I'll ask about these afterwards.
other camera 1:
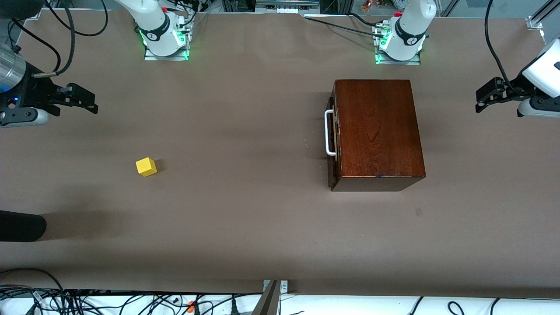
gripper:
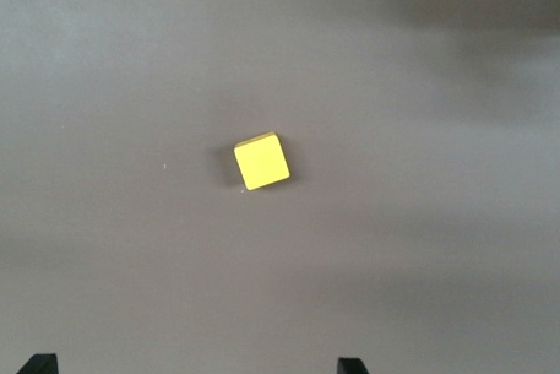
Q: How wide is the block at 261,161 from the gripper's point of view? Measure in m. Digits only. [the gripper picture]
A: 0.051
